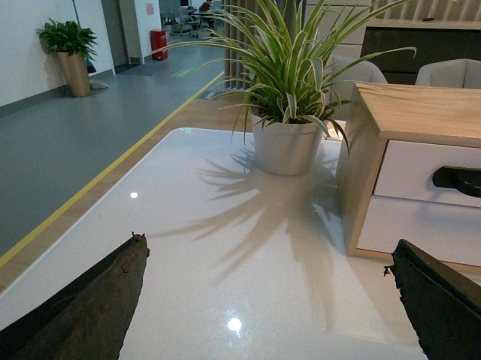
Operator: Could you tell me how far to the left or right the drawer near (x=409, y=165) is from the fingers, in cm?
Robot: I'd say 19.6 cm right.
Operator: left or right to line up w/ the handle?
Robot: Right, that's it.
Operator: i need the depth for the drawer near (x=409, y=165)
[cm]
Robot: Looks like 36.0 cm.
Operator: Ignoring left-right and up-down, how far ahead of the fingers along the approach axis is the handle, in cm?
Robot: About 21.8 cm along the axis.
